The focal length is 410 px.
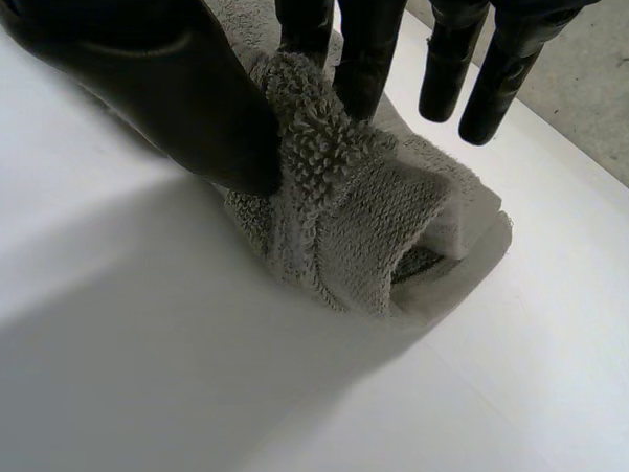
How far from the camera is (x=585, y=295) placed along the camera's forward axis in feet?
1.04

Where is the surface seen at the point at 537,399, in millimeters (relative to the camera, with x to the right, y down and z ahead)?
(126, 92, 232)

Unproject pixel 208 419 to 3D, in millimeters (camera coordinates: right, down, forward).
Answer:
(-41, 71, 159)

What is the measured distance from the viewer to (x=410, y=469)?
179 millimetres

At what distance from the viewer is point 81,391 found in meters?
0.15

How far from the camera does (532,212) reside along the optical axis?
1.190 ft

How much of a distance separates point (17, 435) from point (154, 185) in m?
0.12

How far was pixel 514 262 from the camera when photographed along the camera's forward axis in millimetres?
302

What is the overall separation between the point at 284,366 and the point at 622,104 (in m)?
0.57

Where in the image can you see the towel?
[350,206]

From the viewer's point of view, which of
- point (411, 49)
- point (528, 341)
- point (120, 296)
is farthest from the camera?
point (411, 49)

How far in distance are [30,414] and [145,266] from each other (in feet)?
0.22

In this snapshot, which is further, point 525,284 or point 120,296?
point 525,284

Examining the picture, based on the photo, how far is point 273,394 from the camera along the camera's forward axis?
174 millimetres

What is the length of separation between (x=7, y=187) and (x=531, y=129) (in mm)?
526

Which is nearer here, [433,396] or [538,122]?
[433,396]

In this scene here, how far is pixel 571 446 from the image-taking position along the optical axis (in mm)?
221

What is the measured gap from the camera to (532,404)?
0.23m
